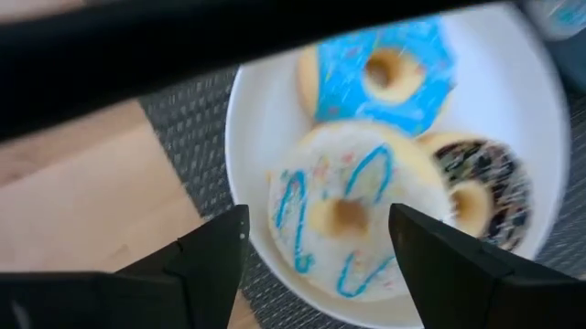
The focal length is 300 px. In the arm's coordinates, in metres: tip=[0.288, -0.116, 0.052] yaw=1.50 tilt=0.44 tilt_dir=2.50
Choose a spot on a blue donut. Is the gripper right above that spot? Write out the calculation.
Blue donut: at (346, 101)
Where the gripper would land: (309, 213)
Gap right in the picture ≈ 0.020 m
Gap up in the picture ≈ 0.050 m
Picture right, in the arm's axes = (cos(yaw), sin(yaw)) = (cos(1.50), sin(1.50)) = (0.071, 0.997)
Picture up, in the arm's axes = (-sin(yaw), cos(yaw)) = (-0.997, 0.071)
Move = gap right × picture right + gap up × picture up = 0.020 × (0.071, 0.997) + 0.050 × (-0.997, 0.071) = (-0.048, 0.023) m
Goal = tip + move = (0.288, -0.116) + (-0.048, 0.023) = (0.240, -0.093) m
Distance to move = √((-0.048)² + 0.023²) = 0.053 m
Lined up (within 0.02 m)? 0.053 ≥ 0.02, so no
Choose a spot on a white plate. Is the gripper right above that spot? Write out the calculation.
White plate: at (509, 109)
Where the gripper would land: (309, 213)
Gap right in the picture ≈ 0.134 m
Gap up in the picture ≈ 0.056 m
Picture right, in the arm's axes = (cos(yaw), sin(yaw)) = (cos(1.50), sin(1.50)) = (0.071, 0.997)
Picture up, in the arm's axes = (-sin(yaw), cos(yaw)) = (-0.997, 0.071)
Move = gap right × picture right + gap up × picture up = 0.134 × (0.071, 0.997) + 0.056 × (-0.997, 0.071) = (-0.046, 0.138) m
Goal = tip + move = (0.288, -0.116) + (-0.046, 0.138) = (0.242, 0.022) m
Distance to move = √((-0.046)² + 0.138²) = 0.145 m
Lined up (within 0.02 m)? 0.145 ≥ 0.02, so no
